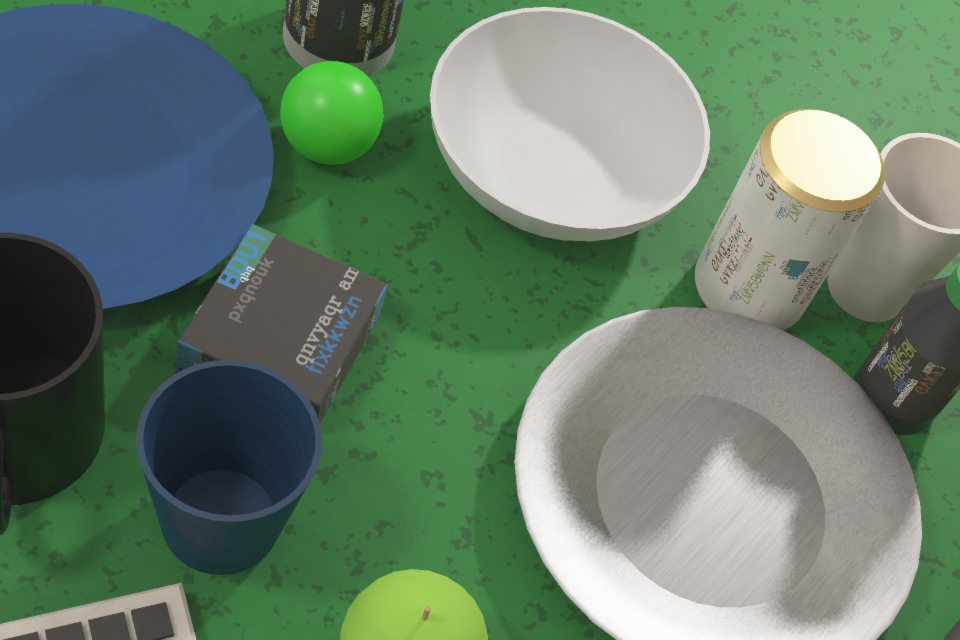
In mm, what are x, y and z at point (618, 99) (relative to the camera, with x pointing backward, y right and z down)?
(-947, 82, -131)

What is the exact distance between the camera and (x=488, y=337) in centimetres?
85.7

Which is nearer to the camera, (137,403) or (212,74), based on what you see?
(137,403)

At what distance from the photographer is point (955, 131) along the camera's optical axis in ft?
3.305

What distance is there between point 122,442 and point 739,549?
0.313m

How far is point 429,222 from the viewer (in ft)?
2.926

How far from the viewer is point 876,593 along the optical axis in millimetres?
796

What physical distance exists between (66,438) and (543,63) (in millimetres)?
376

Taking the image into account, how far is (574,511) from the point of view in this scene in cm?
79.7

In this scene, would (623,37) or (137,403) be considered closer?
(137,403)

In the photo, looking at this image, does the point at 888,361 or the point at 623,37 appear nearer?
the point at 888,361

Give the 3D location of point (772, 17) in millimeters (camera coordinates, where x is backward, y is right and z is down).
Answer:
(-1034, 189, -195)

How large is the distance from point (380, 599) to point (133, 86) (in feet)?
1.162

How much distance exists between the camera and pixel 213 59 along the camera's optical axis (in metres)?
0.899

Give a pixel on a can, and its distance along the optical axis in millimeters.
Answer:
[789, 217], 804 millimeters

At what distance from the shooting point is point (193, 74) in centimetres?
89.9

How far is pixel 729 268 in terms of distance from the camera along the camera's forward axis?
857mm

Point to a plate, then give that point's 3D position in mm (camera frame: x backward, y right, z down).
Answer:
(716, 484), at (-828, 122, 85)

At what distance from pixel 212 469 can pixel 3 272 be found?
0.448 feet
